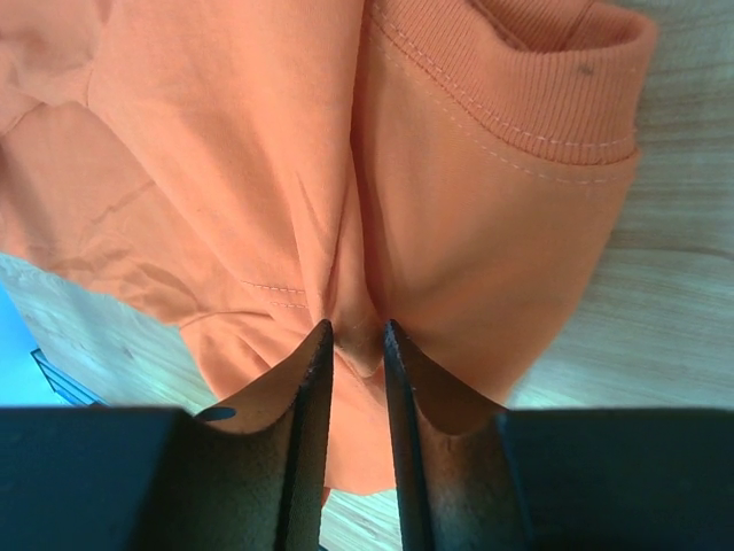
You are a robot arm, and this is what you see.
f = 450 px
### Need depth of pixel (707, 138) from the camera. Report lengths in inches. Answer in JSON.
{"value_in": 3}

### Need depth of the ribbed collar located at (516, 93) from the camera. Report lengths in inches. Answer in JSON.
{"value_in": 3}

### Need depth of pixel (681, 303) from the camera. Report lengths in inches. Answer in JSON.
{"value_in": 4}

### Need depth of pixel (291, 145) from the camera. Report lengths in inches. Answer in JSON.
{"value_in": 5}

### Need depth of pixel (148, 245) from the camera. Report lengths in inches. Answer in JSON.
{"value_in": 10}

